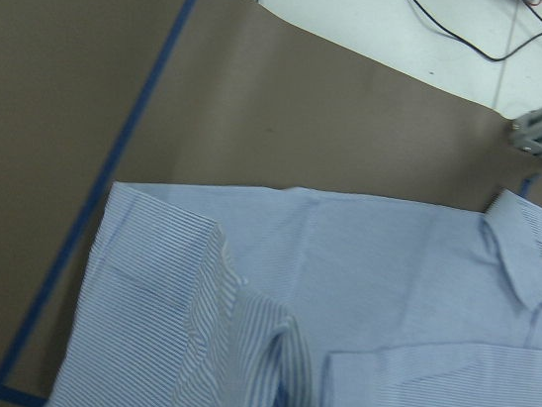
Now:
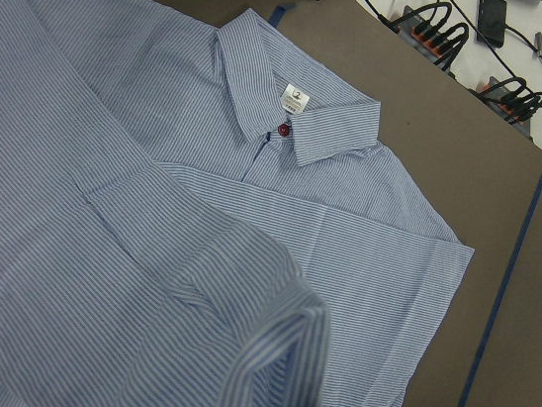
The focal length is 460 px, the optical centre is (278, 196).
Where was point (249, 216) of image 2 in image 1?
[539, 380]
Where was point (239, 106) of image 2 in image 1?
[516, 279]
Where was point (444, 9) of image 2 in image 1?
out of view
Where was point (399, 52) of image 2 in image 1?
out of view
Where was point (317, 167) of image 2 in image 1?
out of view
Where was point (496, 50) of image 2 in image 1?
out of view
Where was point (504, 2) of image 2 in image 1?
out of view
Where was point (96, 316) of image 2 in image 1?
out of view
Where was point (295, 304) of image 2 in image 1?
out of view
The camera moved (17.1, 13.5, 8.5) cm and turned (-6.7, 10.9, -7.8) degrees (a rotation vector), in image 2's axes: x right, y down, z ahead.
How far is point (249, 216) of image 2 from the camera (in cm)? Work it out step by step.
Same point in image 1: (539, 380)
Lens distortion: small
Without the rotation = (539, 380) rotated by (6.7, -10.9, 7.8) degrees = (406, 333)
Shift in x = 406 - 249 = 157 px
Pixels from centre = 406 - 278 = 128 px
Depth = (focal length * move right - pixels from centre * move ahead) / shift = (460 * 17.1 - 128 * 8.5) / 157 = (7866 - 1088) / 157 = 6778 / 157 = 43.2 cm
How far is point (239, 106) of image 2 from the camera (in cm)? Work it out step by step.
Same point in image 1: (516, 279)
Lens distortion: small
Without the rotation = (516, 279) rotated by (6.7, -10.9, 7.8) degrees = (403, 243)
Shift in x = 403 - 239 = 164 px
Pixels from centre = 403 - 278 = 125 px
Depth = (focal length * move right - pixels from centre * move ahead) / shift = (460 * 17.1 - 125 * 8.5) / 164 = (7866 - 1062.5) / 164 = 6803.5 / 164 = 41.5 cm
